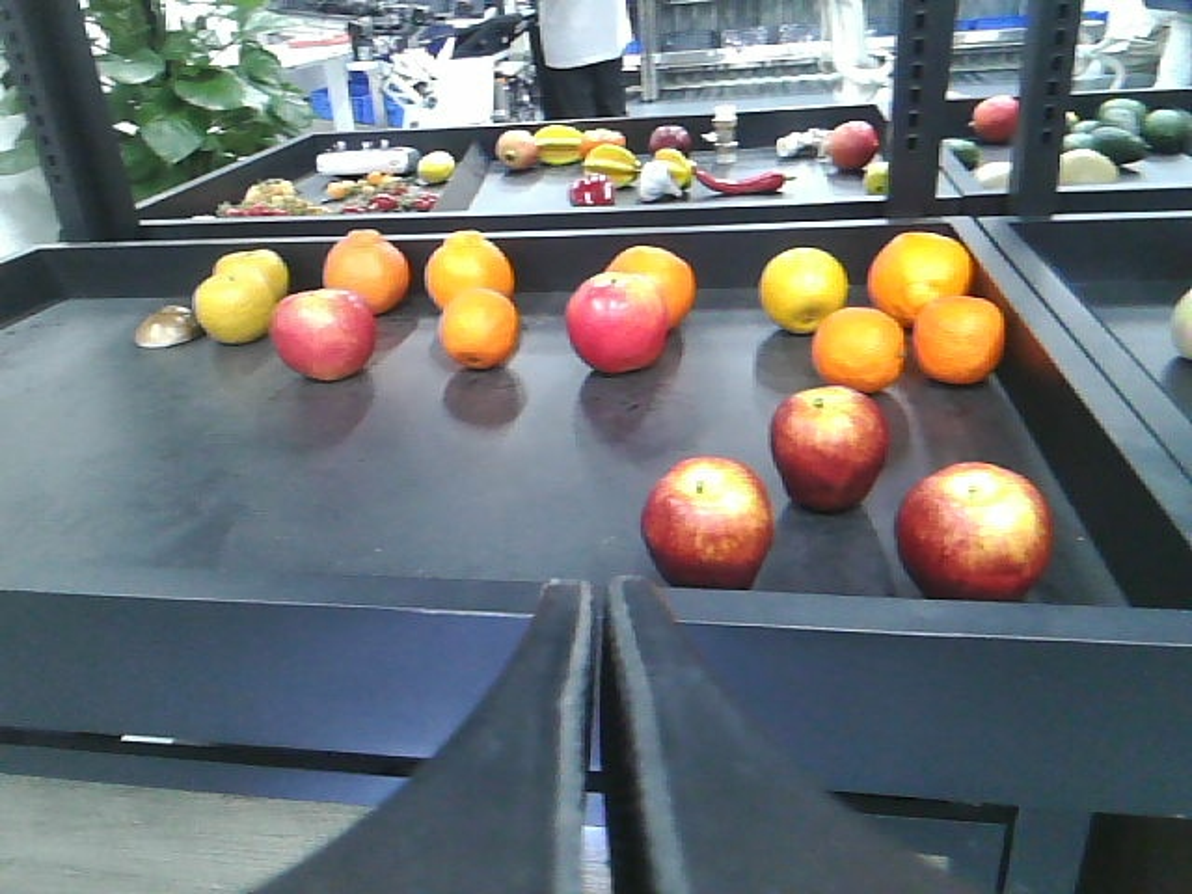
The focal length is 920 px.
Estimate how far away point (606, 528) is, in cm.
62.0
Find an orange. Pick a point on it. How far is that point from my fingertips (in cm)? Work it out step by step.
Where the fingertips would meet: pixel (590, 650), depth ~ 12.0 cm
Orange: pixel (958, 336), depth ~ 75.2 cm
Ahead = object depth - fingertip depth = 75.2 - 12.0 = 63.2 cm
Right of the fingertips ~ 29.9 cm
Down from the fingertips ~ -9.9 cm
Distance = sqrt(ahead**2 + right**2 + down**2) = sqrt(63.2**2 + 29.9**2 + (-9.9)**2) = 70.6 cm
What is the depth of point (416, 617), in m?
0.45
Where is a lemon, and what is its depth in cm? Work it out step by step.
Position in the image: (805, 280)
Opposite edges: (769, 315), (835, 258)
Size in pixels = sqrt((835 - 769)**2 + (315 - 258)**2) = 87 px
Physical size ~ 8.2 cm
Depth = focal length * physical size / size in pixels = 920 * 8.2 / 87 = 86.7 cm
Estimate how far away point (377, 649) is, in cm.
46.0
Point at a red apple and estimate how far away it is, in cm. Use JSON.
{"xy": [975, 522], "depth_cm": 47.2}
